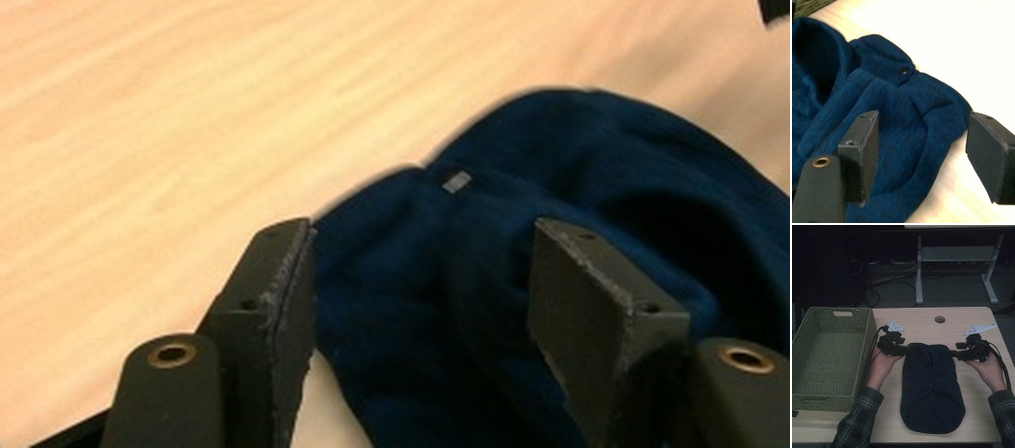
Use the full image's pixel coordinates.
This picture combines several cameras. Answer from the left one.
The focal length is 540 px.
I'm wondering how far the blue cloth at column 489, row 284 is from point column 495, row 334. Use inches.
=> It comes to 0.6 inches.
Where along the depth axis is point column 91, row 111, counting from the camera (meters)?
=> I'd say 0.239 meters.
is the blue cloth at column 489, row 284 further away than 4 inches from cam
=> yes
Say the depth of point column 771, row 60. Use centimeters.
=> I'd say 30.1 centimeters.
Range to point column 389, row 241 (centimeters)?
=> 19.5 centimeters from the camera.
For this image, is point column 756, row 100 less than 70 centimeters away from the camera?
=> yes
